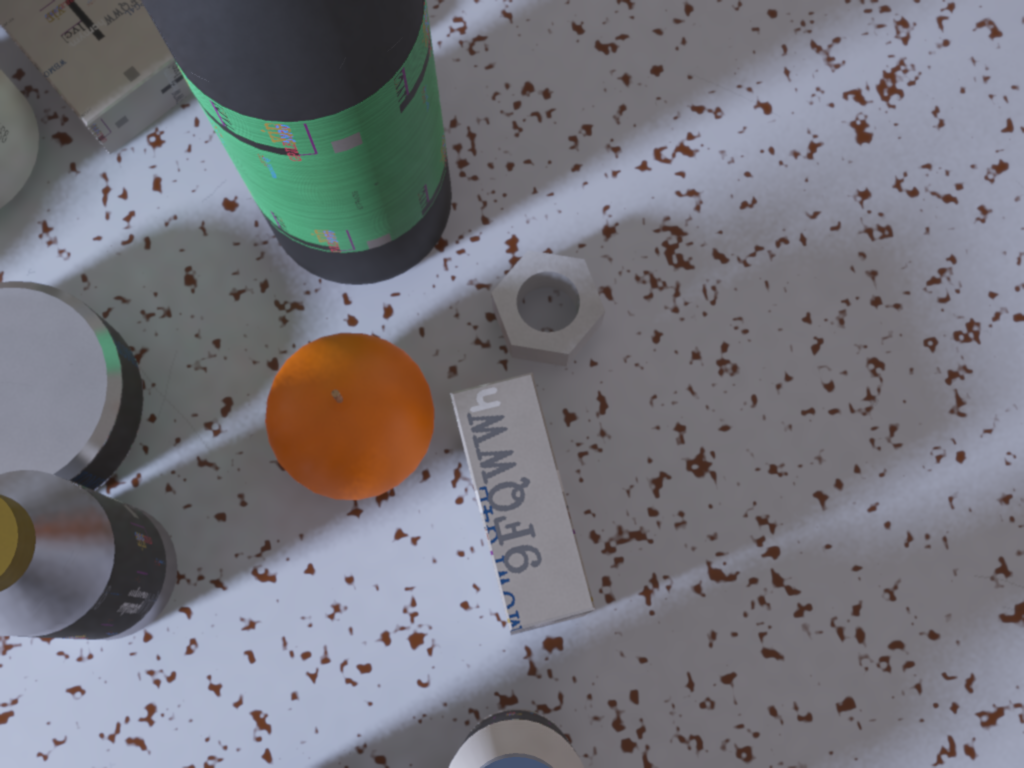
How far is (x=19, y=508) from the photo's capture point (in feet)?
1.14

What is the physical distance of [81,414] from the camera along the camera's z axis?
434mm

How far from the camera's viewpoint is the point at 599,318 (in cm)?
45.8

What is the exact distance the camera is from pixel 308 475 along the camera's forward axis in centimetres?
42.1

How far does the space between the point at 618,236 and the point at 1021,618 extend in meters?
0.21

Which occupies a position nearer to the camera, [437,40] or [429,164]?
[429,164]

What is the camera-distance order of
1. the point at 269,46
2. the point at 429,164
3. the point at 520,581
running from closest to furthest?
the point at 269,46, the point at 520,581, the point at 429,164

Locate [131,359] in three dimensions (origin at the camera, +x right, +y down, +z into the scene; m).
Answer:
(-0.147, -0.009, 0.461)

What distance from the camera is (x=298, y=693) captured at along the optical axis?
0.45m

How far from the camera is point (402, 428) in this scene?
0.42 metres

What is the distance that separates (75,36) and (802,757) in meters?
0.40

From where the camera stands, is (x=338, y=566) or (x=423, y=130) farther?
(x=338, y=566)

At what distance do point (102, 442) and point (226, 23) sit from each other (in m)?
0.20

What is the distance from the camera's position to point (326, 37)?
0.981 ft

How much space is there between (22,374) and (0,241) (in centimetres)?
7.9

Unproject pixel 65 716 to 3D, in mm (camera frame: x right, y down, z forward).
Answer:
(-166, 124, 444)

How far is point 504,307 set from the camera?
458 mm
